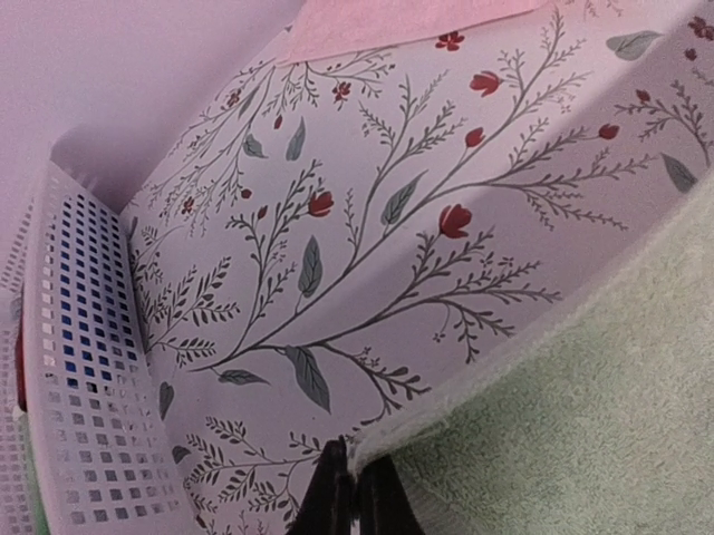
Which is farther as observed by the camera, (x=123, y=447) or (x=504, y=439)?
(x=123, y=447)

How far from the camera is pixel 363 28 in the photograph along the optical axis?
21.4cm

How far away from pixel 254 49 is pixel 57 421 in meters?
0.303

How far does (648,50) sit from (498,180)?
4.19 inches

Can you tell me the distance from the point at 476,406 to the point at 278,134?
0.641ft

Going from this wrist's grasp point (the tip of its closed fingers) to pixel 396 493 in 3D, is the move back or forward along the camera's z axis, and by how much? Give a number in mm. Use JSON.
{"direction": "back", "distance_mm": 27}

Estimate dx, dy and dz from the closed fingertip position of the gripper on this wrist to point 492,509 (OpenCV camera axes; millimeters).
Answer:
(45, 30, 8)

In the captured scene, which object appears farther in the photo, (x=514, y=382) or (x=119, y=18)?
(x=119, y=18)

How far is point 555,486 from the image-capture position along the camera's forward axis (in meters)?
0.095

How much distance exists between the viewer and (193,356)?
0.224 metres

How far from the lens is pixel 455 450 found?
11.6cm

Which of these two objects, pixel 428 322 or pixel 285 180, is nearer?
pixel 428 322

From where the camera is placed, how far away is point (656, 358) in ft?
0.307

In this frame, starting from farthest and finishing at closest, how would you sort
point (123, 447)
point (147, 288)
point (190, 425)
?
point (147, 288)
point (190, 425)
point (123, 447)

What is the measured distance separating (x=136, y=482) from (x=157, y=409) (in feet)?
0.216

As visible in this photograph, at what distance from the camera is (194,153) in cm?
28.1

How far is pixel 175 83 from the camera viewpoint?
11.14 inches

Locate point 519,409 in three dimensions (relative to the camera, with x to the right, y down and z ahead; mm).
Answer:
(55, 49, 111)

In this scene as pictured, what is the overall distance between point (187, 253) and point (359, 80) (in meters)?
0.163

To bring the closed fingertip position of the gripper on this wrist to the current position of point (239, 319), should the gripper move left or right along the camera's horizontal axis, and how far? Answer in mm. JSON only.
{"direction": "left", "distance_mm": 66}

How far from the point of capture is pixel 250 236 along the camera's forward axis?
220mm

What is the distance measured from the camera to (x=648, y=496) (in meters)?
0.079

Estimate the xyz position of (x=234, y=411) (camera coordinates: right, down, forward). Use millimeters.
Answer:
(-67, 84, 196)

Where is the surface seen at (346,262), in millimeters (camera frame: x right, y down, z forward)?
(-4, 0, 181)

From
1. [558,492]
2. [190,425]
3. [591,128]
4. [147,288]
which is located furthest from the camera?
[147,288]

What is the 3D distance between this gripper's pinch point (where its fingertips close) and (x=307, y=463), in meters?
0.088

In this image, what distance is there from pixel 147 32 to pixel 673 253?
35.7cm
